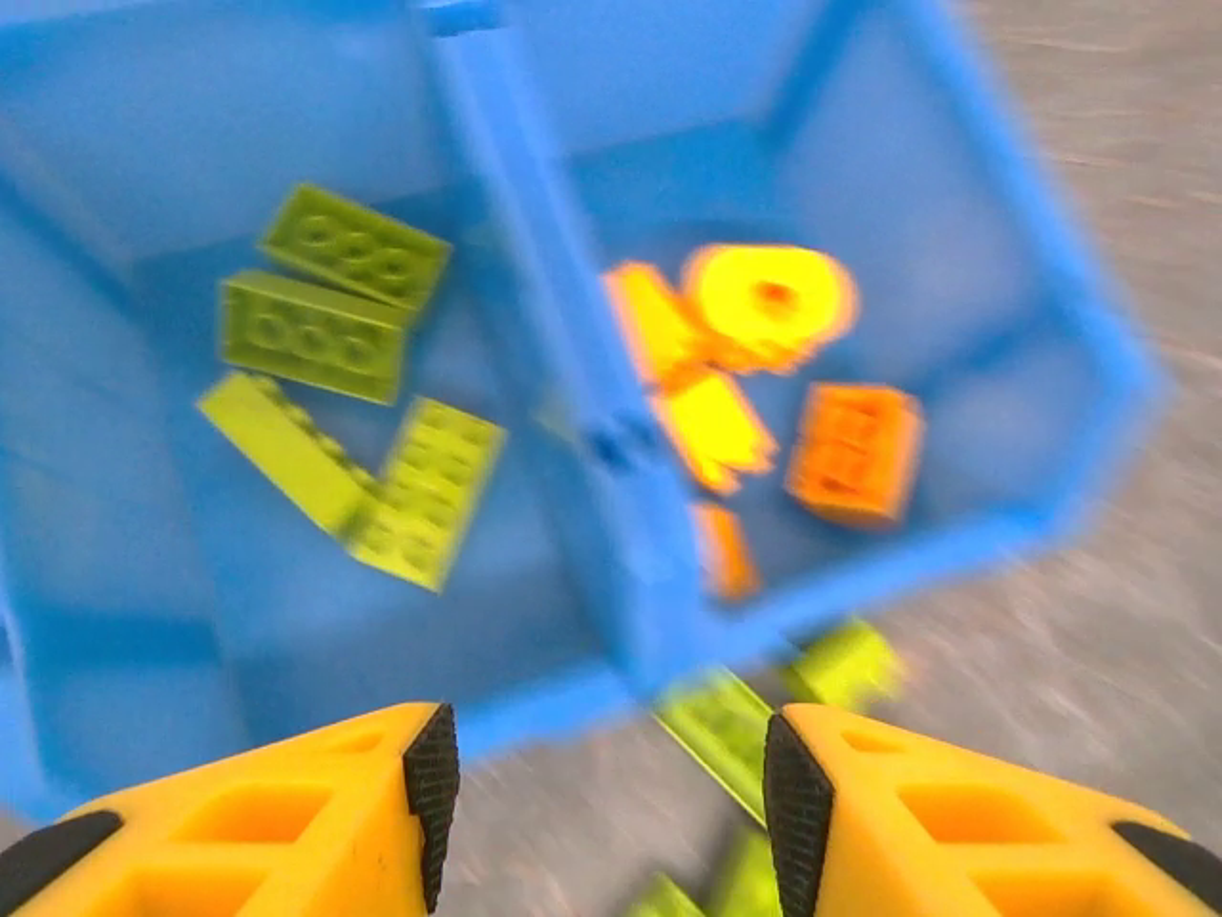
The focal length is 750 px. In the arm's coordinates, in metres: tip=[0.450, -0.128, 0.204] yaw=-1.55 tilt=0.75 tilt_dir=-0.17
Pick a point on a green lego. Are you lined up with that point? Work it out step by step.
Green lego: at (329, 237)
Where the gripper would land, going straight down: (539, 702)
Offset right in the picture ≈ -0.082 m
Offset up in the picture ≈ 0.169 m
Picture right, in the arm's axes = (cos(yaw), sin(yaw)) = (cos(-1.55), sin(-1.55)) = (0.021, -1.000)
Picture up, in the arm's axes = (-sin(yaw), cos(yaw)) = (1.000, 0.021)
Move = offset right × picture right + offset up × picture up = -0.082 × (0.021, -1.000) + 0.169 × (1.000, 0.021) = (0.167, 0.086) m
Target = tip + move = (0.450, -0.128) + (0.167, 0.086) = (0.617, -0.042) m
Length of the move = √(0.167² + 0.086²) = 0.188 m
Lined up (within 0.02 m)? 0.188 ≥ 0.02, so no
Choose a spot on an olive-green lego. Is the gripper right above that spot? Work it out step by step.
Olive-green lego: at (316, 335)
Where the gripper would land, going straight down: (539, 702)
Offset right in the picture ≈ -0.081 m
Offset up in the picture ≈ 0.128 m
Picture right, in the arm's axes = (cos(yaw), sin(yaw)) = (cos(-1.55), sin(-1.55)) = (0.021, -1.000)
Picture up, in the arm's axes = (-sin(yaw), cos(yaw)) = (1.000, 0.021)
Move = offset right × picture right + offset up × picture up = -0.081 × (0.021, -1.000) + 0.128 × (1.000, 0.021) = (0.126, 0.084) m
Target = tip + move = (0.450, -0.128) + (0.126, 0.084) = (0.576, -0.044) m
Length of the move = √(0.126² + 0.084²) = 0.151 m
Lined up (within 0.02 m)? 0.151 ≥ 0.02, so no
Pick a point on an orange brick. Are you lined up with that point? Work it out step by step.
Orange brick: at (860, 440)
Where the gripper would land, going straight down: (539, 702)
Offset right in the picture ≈ 0.123 m
Offset up in the picture ≈ 0.094 m
Picture right, in the arm's axes = (cos(yaw), sin(yaw)) = (cos(-1.55), sin(-1.55)) = (0.021, -1.000)
Picture up, in the arm's axes = (-sin(yaw), cos(yaw)) = (1.000, 0.021)
Move = offset right × picture right + offset up × picture up = 0.123 × (0.021, -1.000) + 0.094 × (1.000, 0.021) = (0.097, -0.121) m
Target = tip + move = (0.450, -0.128) + (0.097, -0.121) = (0.547, -0.249) m
Length of the move = √(0.097² + (-0.121)²) = 0.155 m
Lined up (within 0.02 m)? 0.155 ≥ 0.02, so no
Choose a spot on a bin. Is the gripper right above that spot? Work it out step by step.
Bin: at (774, 100)
Where the gripper would land, going straight down: (539, 702)
Offset right in the picture ≈ 0.101 m
Offset up in the picture ≈ 0.251 m
Picture right, in the arm's axes = (cos(yaw), sin(yaw)) = (cos(-1.55), sin(-1.55)) = (0.021, -1.000)
Picture up, in the arm's axes = (-sin(yaw), cos(yaw)) = (1.000, 0.021)
Move = offset right × picture right + offset up × picture up = 0.101 × (0.021, -1.000) + 0.251 × (1.000, 0.021) = (0.253, -0.096) m
Target = tip + move = (0.450, -0.128) + (0.253, -0.096) = (0.703, -0.224) m
Length of the move = √(0.253² + (-0.096)²) = 0.271 m
Lined up (within 0.02 m)? 0.271 ≥ 0.02, so no
